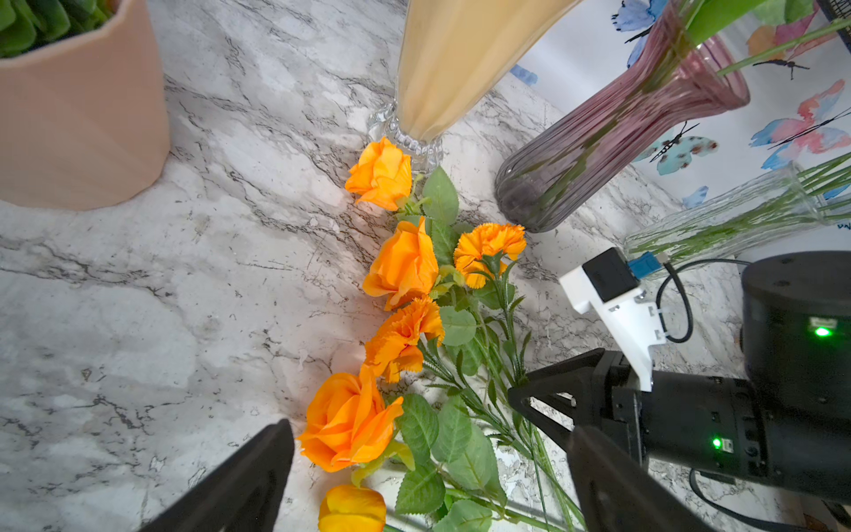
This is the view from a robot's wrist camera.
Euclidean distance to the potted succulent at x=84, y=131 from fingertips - 0.21 m
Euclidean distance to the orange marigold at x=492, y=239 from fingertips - 0.19 m
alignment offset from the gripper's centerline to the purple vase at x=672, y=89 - right 0.19 m, up 0.10 m
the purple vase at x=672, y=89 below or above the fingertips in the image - above
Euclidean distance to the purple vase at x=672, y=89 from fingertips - 0.29 m
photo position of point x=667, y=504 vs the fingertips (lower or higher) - lower
